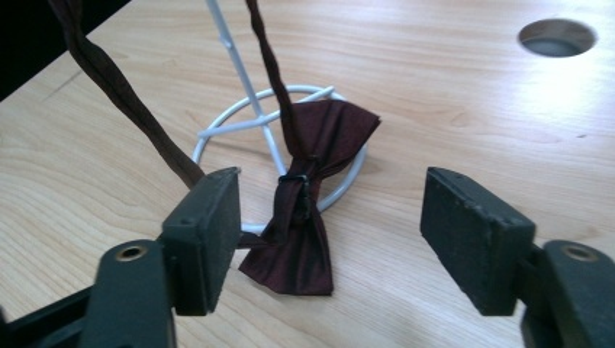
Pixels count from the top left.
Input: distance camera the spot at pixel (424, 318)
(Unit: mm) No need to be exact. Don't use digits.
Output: One hundred fifty-five millimetres
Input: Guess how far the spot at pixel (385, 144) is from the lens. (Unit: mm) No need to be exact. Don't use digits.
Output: Two hundred nineteen millimetres
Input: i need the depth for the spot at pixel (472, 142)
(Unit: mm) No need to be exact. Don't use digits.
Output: Two hundred five millimetres
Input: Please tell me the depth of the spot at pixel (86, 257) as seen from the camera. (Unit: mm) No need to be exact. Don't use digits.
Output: Two hundred twenty-two millimetres
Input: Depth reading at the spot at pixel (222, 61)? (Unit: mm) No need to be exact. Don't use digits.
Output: Three hundred twenty millimetres
